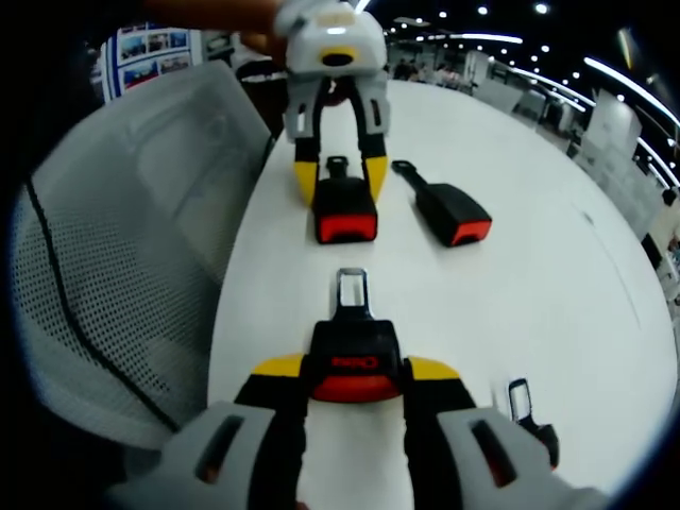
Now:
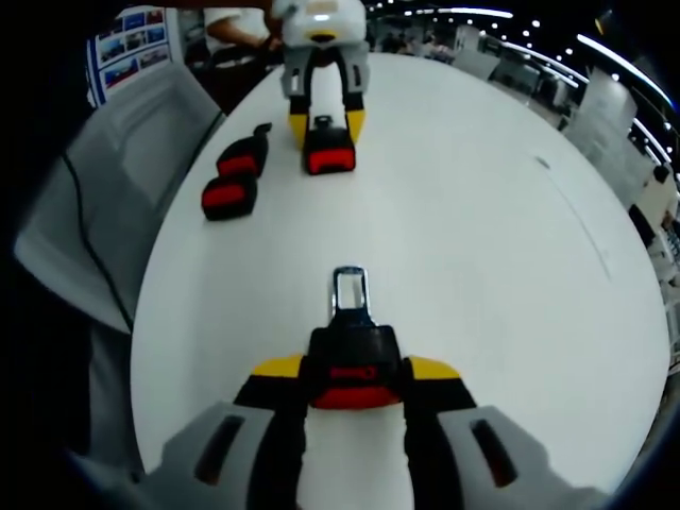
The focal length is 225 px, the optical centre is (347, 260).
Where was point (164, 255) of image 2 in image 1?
[239, 348]
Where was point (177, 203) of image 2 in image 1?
[241, 260]
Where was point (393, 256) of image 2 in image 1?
[526, 347]
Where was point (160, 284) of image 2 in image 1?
hidden
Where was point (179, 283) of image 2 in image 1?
hidden
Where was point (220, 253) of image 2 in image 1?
hidden
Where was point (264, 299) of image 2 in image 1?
hidden
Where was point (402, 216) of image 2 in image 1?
[524, 302]
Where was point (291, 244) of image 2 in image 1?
[443, 346]
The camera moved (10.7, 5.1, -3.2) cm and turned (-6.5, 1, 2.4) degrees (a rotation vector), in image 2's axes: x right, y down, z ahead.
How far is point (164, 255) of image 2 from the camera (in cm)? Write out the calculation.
In image 1: (239, 348)
Lens distortion: too large to triangulate
Estimated depth ≈ 16.6 cm
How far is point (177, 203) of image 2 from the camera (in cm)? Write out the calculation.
In image 1: (241, 260)
Lens distortion: too large to triangulate
Estimated depth ≈ 20.5 cm
